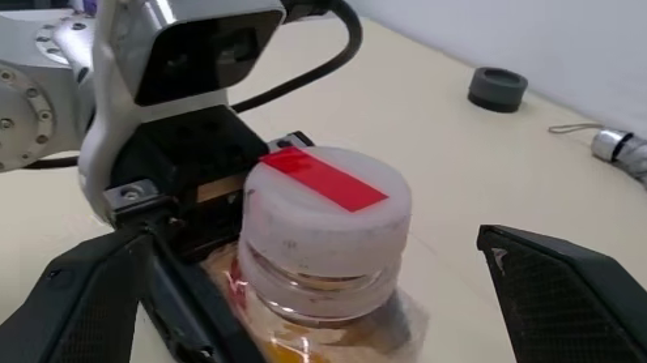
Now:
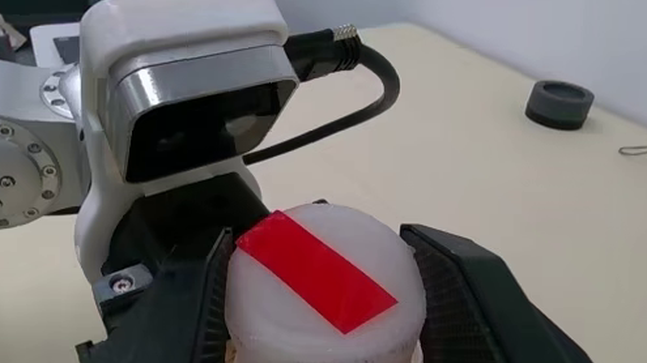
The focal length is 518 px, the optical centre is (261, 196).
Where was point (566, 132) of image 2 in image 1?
[503, 114]
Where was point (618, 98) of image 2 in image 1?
[549, 85]
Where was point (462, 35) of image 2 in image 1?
[407, 28]
